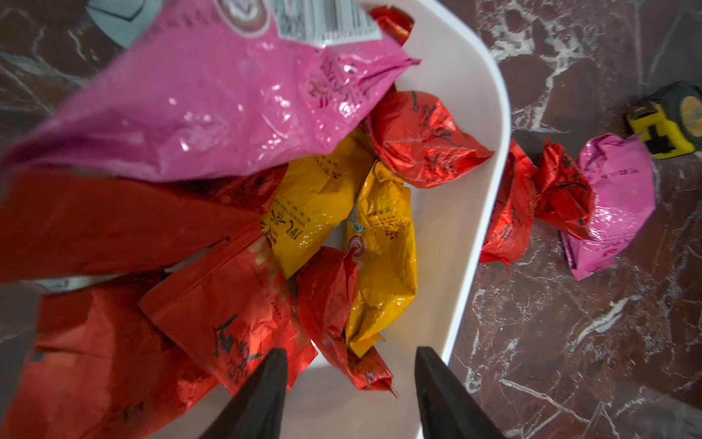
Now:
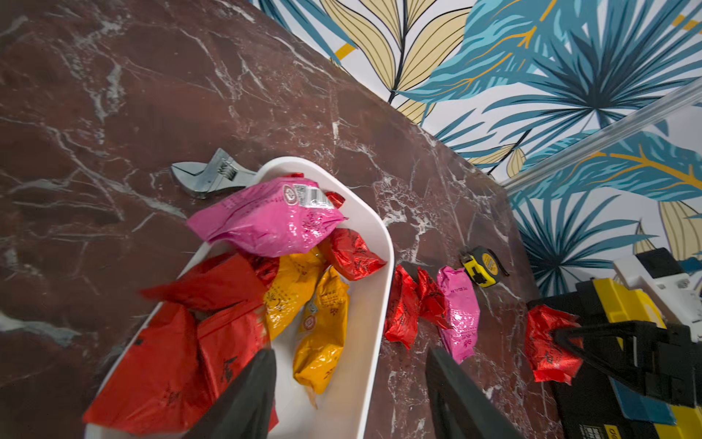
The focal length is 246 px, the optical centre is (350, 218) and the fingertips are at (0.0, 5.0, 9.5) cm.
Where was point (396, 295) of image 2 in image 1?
[499, 194]
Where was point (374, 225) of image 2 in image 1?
[475, 70]
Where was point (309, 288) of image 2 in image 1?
[344, 201]
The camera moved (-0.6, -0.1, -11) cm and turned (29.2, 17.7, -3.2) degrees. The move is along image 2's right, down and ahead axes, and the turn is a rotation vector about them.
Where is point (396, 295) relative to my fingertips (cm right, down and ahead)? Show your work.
Match in image 1: (499, 194)
Lens distortion: small, but non-square pixels can throw off triangulation
Estimated depth ≈ 31.0 cm
Right of the camera ≈ 5.8 cm
Down from the camera ≈ 9.1 cm
Offset = (right, down, depth) - fingertips = (5.8, 9.1, 31.0) - (0.0, 5.0, 9.5) = (5.8, 4.1, 21.5) cm
Between the fingers? no
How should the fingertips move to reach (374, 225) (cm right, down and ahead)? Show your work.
Match in image 1: (475, 70)
Lens distortion: small
With the camera's turn undone = (475, 70) rotated by (-29.2, -17.7, 3.2) degrees = (382, 220)
Disparity in x = 382 - 374 = 8 px, too small to triangulate
Estimated depth ≈ 28.5 cm
Right of the camera ≈ 2.9 cm
Down from the camera ≈ 0.7 cm
Offset = (right, down, depth) - fingertips = (2.9, 0.7, 28.5) - (0.0, 5.0, 9.5) = (2.9, -4.3, 19.0) cm
Between the fingers? no
